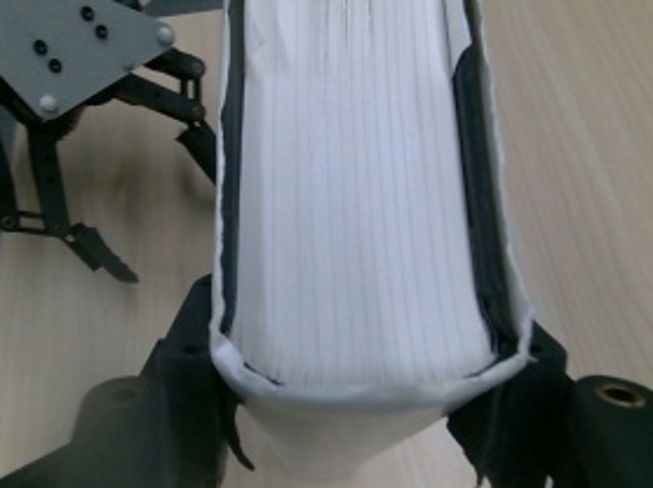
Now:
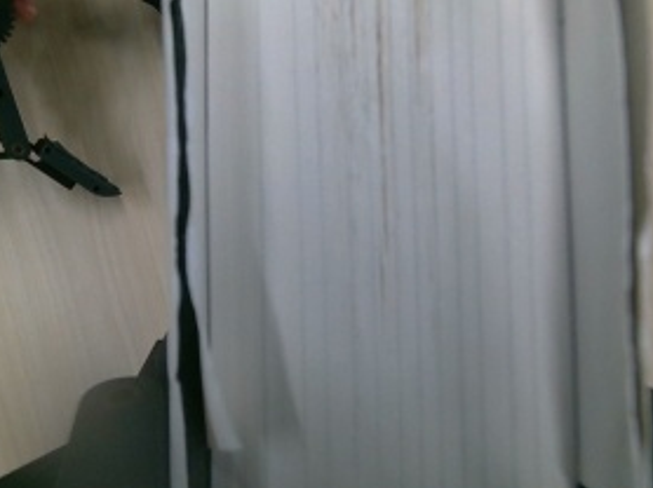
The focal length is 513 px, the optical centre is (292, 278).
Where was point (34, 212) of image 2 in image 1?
[77, 327]
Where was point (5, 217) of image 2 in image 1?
[51, 327]
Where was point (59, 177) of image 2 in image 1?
moved
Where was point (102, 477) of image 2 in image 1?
on the gripper
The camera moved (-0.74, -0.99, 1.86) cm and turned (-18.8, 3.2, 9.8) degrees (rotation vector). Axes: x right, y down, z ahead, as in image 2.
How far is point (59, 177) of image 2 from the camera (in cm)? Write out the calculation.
Match in image 1: it moved, so can't triangulate
Depth by eye ~ 23.5 cm
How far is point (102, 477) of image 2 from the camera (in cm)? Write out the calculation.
Match in image 1: it moves with the camera, so can't triangulate
Depth by eye ~ 5.9 cm
